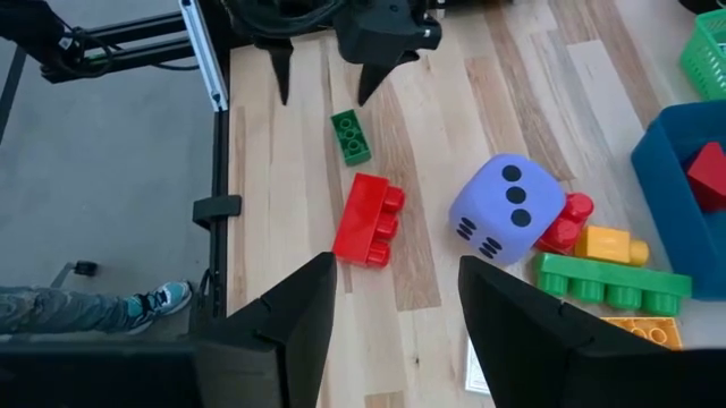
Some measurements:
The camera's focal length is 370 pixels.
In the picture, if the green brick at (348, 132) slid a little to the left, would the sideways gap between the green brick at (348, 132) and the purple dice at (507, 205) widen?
yes
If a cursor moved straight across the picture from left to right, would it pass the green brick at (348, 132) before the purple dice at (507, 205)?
yes
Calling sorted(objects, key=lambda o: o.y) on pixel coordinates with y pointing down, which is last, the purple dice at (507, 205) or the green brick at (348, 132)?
the purple dice
